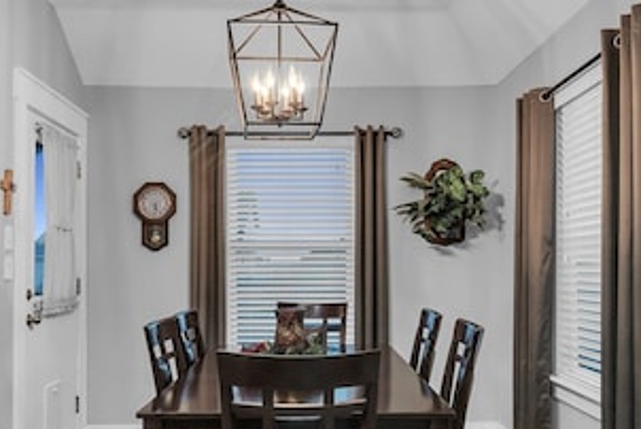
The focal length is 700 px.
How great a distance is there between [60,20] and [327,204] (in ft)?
7.11

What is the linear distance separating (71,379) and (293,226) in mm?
1897

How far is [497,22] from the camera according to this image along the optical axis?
4.50 meters

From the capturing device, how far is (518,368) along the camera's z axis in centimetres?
404

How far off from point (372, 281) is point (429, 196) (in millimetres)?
720

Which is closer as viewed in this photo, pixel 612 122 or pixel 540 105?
pixel 612 122

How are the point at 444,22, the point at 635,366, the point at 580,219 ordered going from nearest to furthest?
1. the point at 635,366
2. the point at 580,219
3. the point at 444,22

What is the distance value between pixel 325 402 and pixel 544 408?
2.48 meters

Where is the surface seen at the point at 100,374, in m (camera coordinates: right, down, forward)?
(-1.59, 1.17, 4.99)

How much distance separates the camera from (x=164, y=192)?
16.7ft

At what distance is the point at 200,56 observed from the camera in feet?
16.5

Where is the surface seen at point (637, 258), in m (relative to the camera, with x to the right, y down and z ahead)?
(1.21, 0.17, 2.65)

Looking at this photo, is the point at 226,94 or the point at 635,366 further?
the point at 226,94

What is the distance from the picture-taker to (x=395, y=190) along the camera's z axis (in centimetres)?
516

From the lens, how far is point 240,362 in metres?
1.75

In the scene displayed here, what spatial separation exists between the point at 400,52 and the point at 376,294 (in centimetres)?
172

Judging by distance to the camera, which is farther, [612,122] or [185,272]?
[185,272]

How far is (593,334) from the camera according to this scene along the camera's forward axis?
3.55 meters

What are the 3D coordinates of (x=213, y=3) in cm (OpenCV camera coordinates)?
(-69, -134, 468)

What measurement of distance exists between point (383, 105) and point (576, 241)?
6.34 ft

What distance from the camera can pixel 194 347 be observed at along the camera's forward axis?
3.54 m

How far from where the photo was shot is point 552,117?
4.04 metres

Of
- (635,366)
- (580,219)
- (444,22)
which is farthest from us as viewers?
(444,22)
